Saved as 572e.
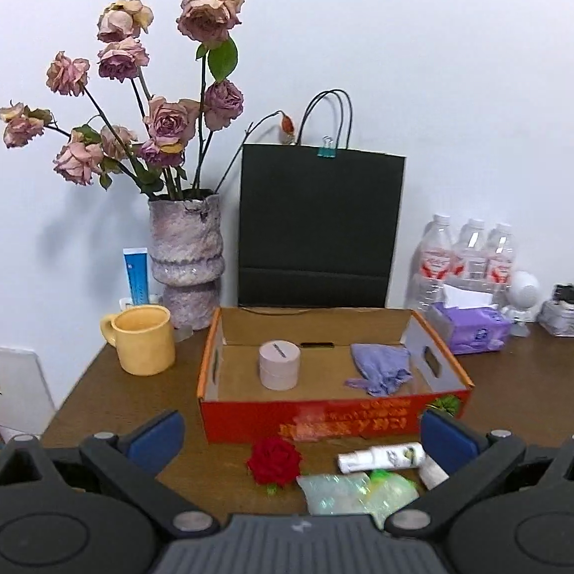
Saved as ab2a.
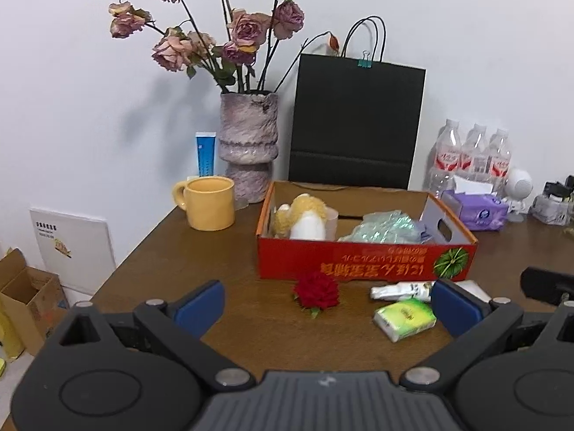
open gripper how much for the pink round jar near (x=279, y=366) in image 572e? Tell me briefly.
Around 5.5 cm across.
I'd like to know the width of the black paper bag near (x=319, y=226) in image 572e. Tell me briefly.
That'd be about 25.2 cm.
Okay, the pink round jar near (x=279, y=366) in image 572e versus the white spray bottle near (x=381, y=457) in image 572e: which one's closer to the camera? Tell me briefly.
The white spray bottle is the nearer one.
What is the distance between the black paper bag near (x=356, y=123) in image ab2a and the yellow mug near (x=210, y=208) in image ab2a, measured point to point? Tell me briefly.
I get 32.3 cm.
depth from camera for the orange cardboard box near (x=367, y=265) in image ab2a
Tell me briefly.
It's about 45.5 cm away.
